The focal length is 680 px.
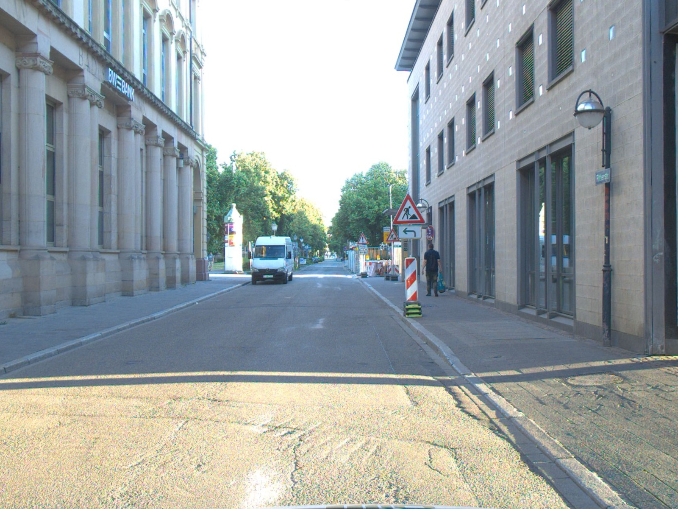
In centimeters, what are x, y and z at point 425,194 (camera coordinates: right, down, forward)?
(407, -269, 3215)

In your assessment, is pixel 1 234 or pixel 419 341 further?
pixel 1 234

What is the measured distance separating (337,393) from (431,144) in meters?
23.5

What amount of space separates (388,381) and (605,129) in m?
5.34

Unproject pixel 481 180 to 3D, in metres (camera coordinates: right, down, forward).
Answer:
(4.15, -2.06, 19.94)

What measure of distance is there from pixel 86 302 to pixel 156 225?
28.1ft

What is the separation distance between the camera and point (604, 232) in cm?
1087

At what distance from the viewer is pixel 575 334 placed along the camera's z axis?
1181 cm

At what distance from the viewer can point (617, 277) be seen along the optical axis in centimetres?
1036

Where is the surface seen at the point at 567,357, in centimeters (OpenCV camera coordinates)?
(319, 137, 955)

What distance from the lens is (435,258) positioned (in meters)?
24.0

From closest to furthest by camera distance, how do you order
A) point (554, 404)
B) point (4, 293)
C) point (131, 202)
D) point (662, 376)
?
1. point (554, 404)
2. point (662, 376)
3. point (4, 293)
4. point (131, 202)

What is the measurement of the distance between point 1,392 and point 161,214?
19.9 metres

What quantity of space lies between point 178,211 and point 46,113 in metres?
16.3

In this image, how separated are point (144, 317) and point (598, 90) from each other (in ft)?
38.7

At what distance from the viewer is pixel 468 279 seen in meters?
21.9

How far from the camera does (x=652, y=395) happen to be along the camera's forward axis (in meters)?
7.00

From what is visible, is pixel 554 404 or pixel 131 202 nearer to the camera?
pixel 554 404

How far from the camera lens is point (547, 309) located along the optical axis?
1431 cm

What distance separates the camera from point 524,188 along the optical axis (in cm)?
1583

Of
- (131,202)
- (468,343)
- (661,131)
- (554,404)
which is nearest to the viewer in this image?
(554,404)

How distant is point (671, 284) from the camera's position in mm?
9227

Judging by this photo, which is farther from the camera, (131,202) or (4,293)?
(131,202)
